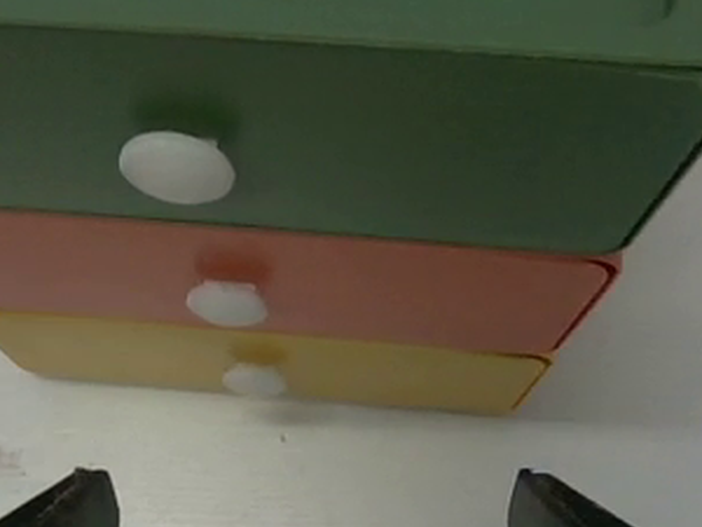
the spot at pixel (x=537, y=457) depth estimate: 13.4 inches
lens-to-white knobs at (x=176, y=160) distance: 7.0 inches
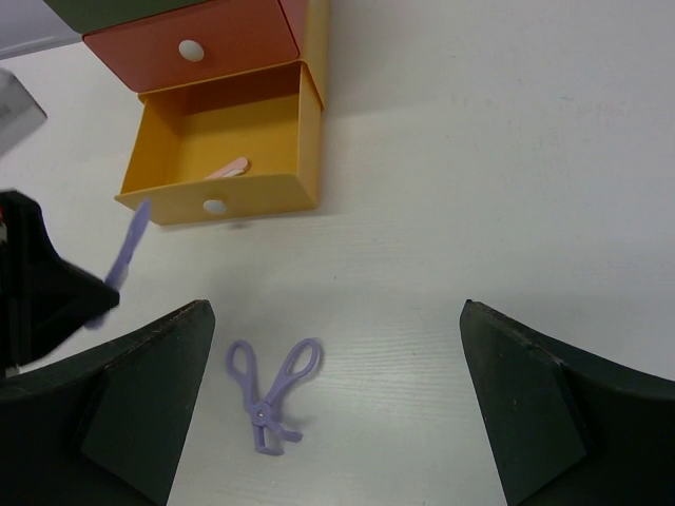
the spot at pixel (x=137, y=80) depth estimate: 16.0 inches
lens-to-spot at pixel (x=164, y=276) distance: 16.2 inches
